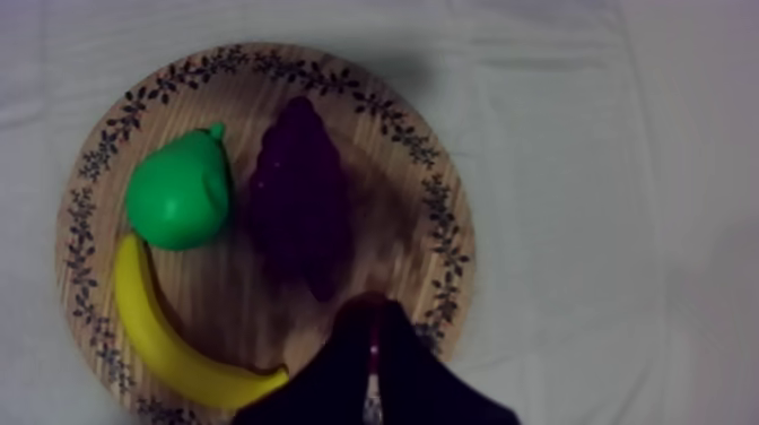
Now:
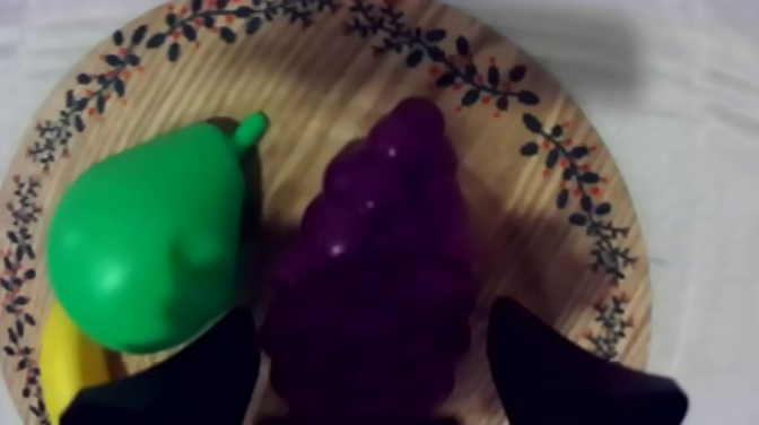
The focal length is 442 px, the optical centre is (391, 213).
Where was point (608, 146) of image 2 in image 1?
[404, 97]
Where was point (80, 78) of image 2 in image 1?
[109, 122]
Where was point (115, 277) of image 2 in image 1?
[174, 204]
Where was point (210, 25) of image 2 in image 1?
[183, 81]
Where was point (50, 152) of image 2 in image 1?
[96, 169]
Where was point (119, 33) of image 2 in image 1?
[129, 93]
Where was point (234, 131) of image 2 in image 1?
[209, 132]
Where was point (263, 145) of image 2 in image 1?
[224, 139]
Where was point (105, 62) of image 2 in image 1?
[124, 111]
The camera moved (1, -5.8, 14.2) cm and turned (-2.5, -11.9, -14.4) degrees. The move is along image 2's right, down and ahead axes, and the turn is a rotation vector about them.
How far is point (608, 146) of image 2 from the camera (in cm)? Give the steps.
In image 1: (404, 97)
Lens distortion: too large to triangulate
Depth by eye ≈ 15.9 cm
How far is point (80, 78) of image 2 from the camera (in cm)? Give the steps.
In image 1: (109, 122)
Lens distortion: too large to triangulate
Depth by eye ≈ 13.9 cm
